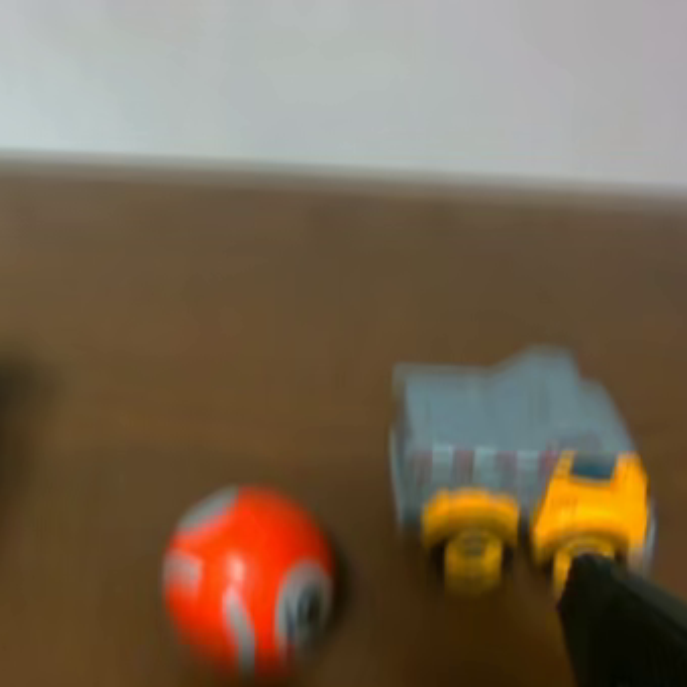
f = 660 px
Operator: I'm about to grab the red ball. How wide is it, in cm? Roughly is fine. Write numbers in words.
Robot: Five centimetres
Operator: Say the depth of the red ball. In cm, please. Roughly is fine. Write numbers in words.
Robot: Twenty centimetres
